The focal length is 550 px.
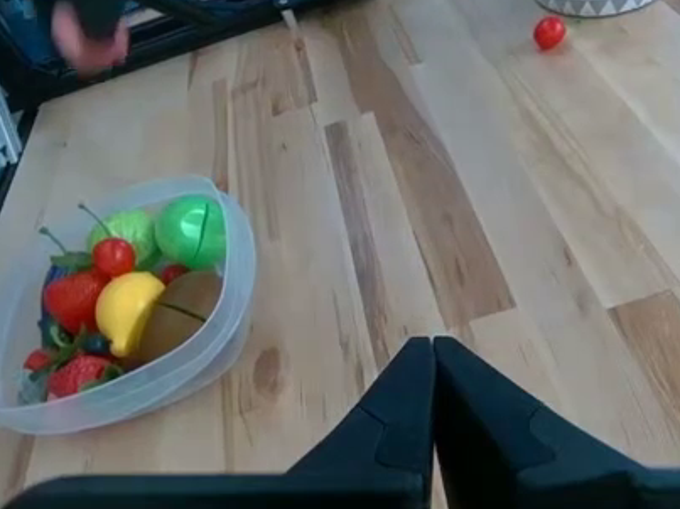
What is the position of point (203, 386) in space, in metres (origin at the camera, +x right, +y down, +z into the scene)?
(-0.080, 0.079, 0.332)

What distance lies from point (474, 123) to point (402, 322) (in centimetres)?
18.9

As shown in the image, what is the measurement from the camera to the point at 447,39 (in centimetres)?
52.0

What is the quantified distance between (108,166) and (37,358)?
25.0cm

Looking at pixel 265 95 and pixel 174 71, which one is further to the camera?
pixel 174 71

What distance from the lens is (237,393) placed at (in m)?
0.330

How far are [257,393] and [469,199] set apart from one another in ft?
0.627

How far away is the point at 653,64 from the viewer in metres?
0.415

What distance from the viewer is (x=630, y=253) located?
0.313 m

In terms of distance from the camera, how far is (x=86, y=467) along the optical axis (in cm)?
32.7

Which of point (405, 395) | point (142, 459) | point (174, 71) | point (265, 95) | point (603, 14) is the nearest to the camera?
point (405, 395)

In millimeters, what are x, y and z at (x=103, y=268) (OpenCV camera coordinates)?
(-147, 9, 356)

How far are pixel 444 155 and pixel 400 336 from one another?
16.0cm

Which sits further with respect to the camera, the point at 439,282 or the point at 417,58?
the point at 417,58

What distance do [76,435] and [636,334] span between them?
1.089ft

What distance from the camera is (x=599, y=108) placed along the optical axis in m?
0.400

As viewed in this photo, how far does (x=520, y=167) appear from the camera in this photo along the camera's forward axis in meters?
0.384

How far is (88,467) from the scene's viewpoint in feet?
1.071

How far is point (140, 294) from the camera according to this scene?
33.8cm

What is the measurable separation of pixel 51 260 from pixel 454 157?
28.5 centimetres

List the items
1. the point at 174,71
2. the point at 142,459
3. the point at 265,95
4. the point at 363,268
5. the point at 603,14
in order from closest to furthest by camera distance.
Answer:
the point at 142,459 < the point at 363,268 < the point at 603,14 < the point at 265,95 < the point at 174,71

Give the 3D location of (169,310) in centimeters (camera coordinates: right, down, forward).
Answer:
(-9.5, 3.2, 31.7)

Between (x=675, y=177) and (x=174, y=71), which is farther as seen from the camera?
(x=174, y=71)
